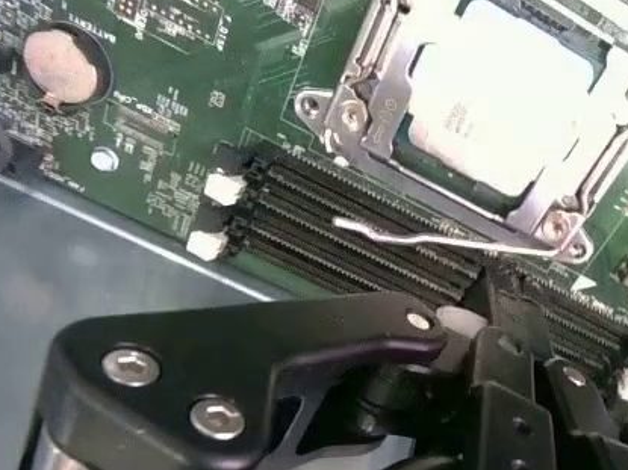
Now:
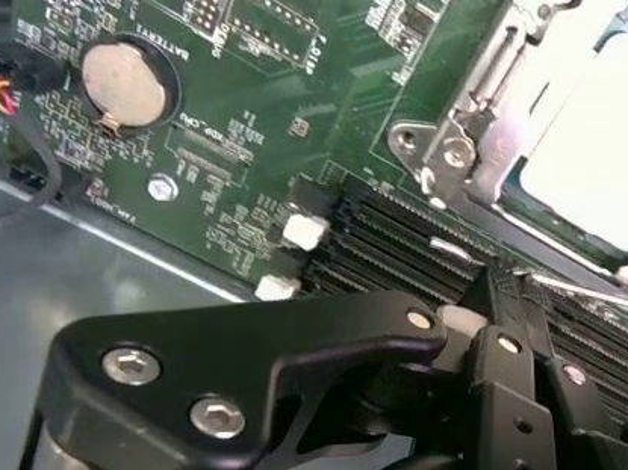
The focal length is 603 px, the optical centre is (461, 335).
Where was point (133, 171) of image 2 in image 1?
[78, 145]
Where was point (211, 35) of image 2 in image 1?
[133, 20]
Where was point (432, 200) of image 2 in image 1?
[336, 158]
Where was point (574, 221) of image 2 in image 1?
[464, 172]
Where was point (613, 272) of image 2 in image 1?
[504, 218]
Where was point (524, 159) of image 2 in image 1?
[410, 116]
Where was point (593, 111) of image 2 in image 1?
[464, 69]
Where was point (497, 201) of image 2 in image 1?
[392, 156]
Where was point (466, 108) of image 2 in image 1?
[355, 73]
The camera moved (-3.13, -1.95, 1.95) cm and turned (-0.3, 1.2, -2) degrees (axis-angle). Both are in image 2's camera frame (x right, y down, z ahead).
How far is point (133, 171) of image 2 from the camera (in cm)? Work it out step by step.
Match in image 1: (78, 145)
Lens distortion: too large to triangulate
Depth by eye ≈ 16.3 cm
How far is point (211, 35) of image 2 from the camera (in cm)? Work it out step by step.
Match in image 1: (133, 20)
Lens distortion: small
With the camera's turn undone = (133, 20) rotated by (0.3, -1.2, 2) degrees = (127, 1)
Shift in x = 127 - 211 = -84 px
Pixels from centre = 127 - 461 = -334 px
Depth = (focal length · move right - pixels from centre · move ahead) / shift = (603 · (-3.13) - (-334) · 1.95) / (-84) = (-1887.39 - (-651.3)) / (-84) = -1236.09 / (-84) = 14.7 cm
